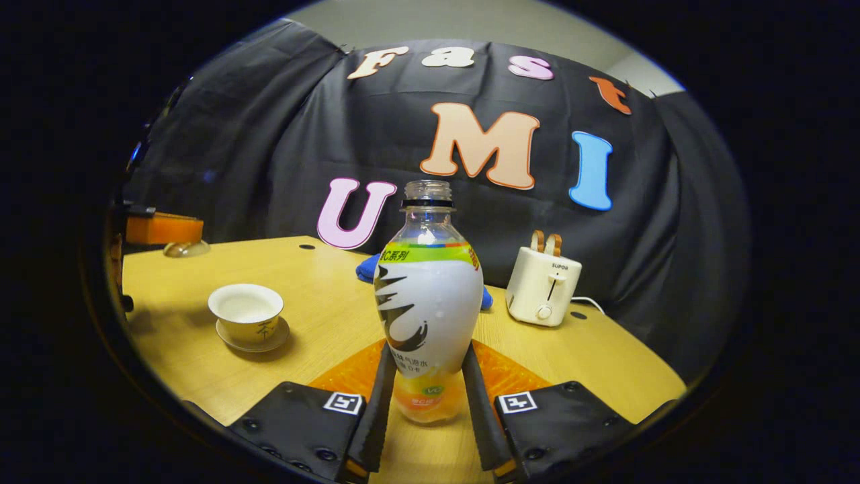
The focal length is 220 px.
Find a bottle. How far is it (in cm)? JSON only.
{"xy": [428, 277], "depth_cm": 10.2}
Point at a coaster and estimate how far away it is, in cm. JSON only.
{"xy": [282, 331], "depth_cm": 18.0}
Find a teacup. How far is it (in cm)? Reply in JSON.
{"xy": [252, 303], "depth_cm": 18.3}
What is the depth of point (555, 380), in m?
0.212
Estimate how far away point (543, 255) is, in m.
0.418
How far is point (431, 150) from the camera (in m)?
0.684
